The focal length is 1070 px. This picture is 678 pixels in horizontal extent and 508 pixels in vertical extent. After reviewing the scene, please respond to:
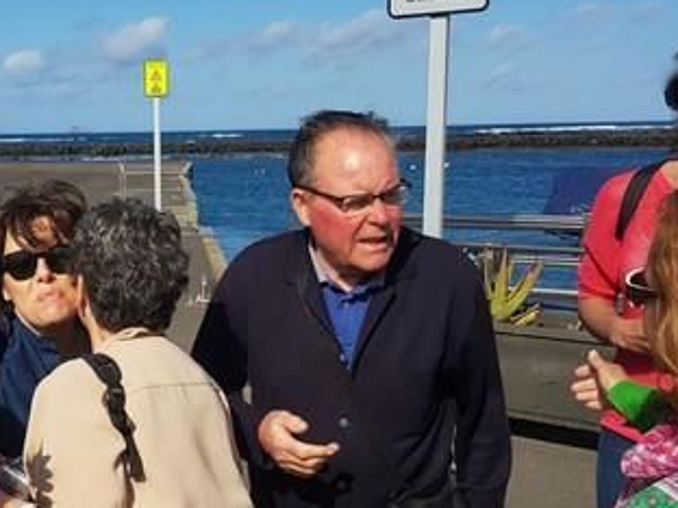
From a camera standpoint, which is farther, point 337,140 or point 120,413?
point 337,140

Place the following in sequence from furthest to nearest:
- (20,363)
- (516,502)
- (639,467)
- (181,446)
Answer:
(516,502) → (20,363) → (181,446) → (639,467)

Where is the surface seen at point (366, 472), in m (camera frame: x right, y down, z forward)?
(0.07, 0.57, 2.80)

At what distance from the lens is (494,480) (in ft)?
9.80

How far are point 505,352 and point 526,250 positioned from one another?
29.4 inches

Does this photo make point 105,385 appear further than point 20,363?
No

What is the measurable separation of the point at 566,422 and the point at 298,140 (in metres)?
4.64

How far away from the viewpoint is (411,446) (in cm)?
288

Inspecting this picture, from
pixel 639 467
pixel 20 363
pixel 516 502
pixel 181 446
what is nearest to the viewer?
pixel 639 467

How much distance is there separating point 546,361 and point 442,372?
14.3 ft

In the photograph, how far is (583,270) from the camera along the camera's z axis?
3719mm

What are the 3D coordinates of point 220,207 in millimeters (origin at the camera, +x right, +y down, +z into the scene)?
(-4314, -1694, 39014)

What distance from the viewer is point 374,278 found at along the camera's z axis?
292cm

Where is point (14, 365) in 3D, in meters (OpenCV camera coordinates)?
(-0.80, 0.27, 2.56)

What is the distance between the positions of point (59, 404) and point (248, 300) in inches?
40.6

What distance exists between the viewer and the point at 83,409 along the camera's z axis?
1976 mm

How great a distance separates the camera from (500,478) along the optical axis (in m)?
3.00

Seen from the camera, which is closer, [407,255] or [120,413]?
[120,413]

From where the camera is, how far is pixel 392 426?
9.29 feet

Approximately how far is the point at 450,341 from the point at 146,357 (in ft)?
3.44

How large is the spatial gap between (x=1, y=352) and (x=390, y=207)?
41.8 inches

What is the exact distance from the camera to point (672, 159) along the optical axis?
3683mm

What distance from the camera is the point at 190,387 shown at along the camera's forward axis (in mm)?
2137
